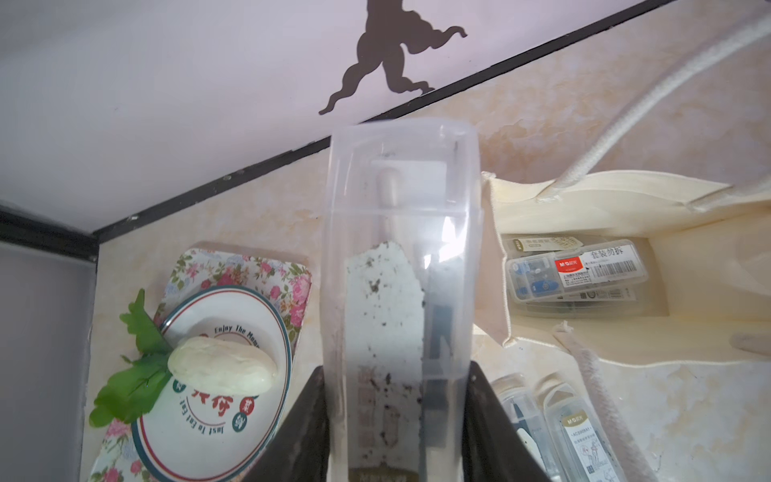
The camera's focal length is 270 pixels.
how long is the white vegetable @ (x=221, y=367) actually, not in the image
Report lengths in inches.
About 4.8in.

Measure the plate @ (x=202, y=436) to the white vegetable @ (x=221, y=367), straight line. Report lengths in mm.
I get 94mm.

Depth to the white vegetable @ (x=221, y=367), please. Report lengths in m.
Its depth is about 0.286m.

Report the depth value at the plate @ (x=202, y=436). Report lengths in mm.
308mm.

